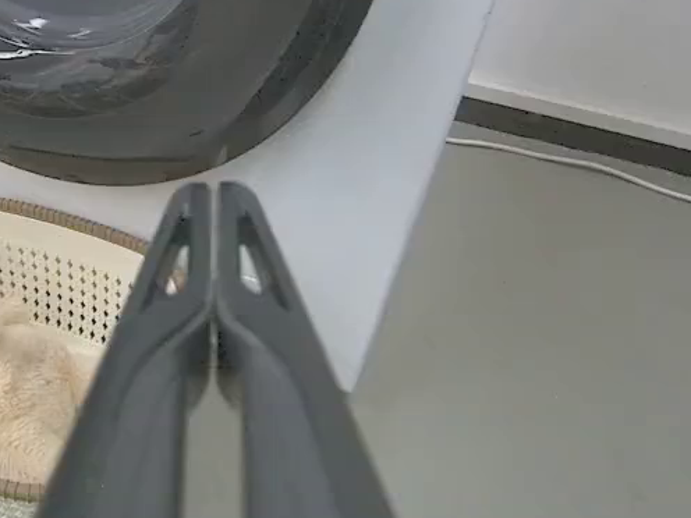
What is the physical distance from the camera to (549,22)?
3.028 feet

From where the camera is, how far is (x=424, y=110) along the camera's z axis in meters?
0.438

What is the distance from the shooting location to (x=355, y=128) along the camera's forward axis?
0.456 meters

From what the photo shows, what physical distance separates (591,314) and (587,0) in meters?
0.386

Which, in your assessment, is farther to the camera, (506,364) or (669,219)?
(669,219)

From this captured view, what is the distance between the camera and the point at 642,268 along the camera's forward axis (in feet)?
2.981

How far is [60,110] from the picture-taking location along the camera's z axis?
17.89 inches

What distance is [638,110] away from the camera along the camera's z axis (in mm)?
985

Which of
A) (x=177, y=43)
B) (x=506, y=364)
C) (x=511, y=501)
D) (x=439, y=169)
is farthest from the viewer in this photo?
(x=439, y=169)

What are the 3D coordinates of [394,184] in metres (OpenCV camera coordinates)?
(0.032, -0.052, 0.482)

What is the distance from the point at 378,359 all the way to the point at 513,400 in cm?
13.3

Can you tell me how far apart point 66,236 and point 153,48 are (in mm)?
232

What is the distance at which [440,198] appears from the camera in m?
0.934

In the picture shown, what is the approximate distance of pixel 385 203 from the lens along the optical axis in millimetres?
496

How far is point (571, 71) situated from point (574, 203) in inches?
6.95

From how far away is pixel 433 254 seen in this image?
864mm

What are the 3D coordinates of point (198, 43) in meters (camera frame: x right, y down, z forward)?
(-0.089, -0.133, 0.404)

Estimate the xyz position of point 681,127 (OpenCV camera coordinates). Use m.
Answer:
(0.436, -0.178, 0.988)

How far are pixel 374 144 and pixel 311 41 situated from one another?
0.354 ft

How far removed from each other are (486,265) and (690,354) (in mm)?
221

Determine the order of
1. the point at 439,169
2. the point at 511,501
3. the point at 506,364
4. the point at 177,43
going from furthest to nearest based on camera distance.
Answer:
the point at 439,169 > the point at 506,364 > the point at 511,501 > the point at 177,43

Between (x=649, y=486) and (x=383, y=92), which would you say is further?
(x=649, y=486)
